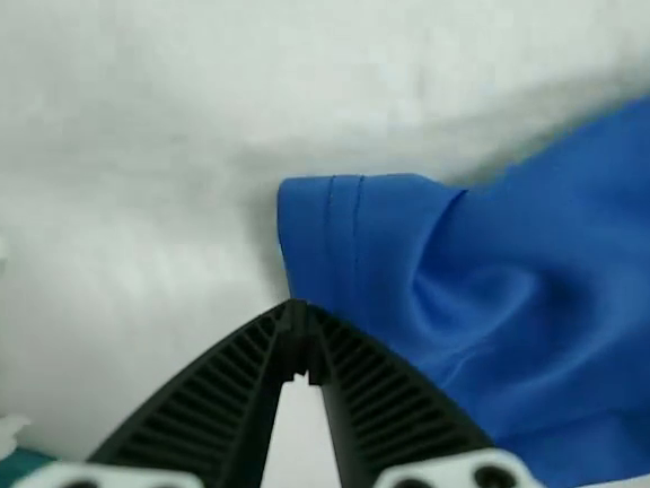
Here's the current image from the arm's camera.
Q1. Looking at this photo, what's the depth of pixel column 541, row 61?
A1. ~12.5 cm

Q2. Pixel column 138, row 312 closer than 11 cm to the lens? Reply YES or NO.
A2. NO

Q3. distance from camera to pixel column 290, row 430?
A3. ~19.0 cm

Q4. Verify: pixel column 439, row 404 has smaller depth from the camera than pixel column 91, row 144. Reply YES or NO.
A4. YES

